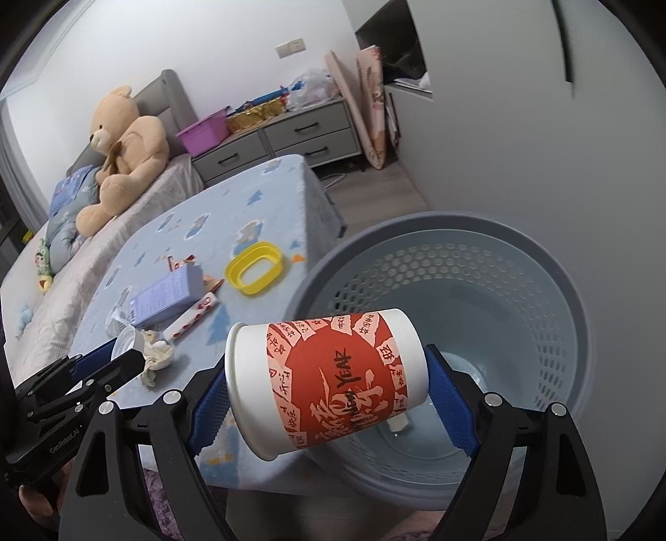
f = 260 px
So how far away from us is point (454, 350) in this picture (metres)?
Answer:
0.364 metres, roughly.
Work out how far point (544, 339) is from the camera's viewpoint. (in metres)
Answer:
About 0.181 metres.
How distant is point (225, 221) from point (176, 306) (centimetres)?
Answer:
22.3 centimetres
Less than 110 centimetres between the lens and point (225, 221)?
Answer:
Yep
